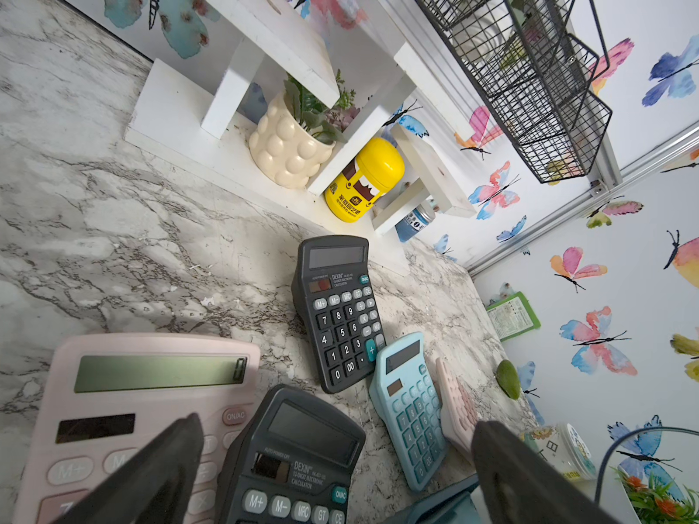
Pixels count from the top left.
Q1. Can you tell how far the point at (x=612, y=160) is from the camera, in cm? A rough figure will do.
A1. around 69cm

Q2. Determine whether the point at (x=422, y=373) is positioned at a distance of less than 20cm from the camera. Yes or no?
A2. no

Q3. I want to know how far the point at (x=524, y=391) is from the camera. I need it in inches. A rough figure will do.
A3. around 31in

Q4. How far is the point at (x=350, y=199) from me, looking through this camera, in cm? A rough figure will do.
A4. around 45cm

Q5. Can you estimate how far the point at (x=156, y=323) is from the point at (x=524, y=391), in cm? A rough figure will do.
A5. around 87cm

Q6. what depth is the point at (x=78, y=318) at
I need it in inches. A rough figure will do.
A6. around 7in

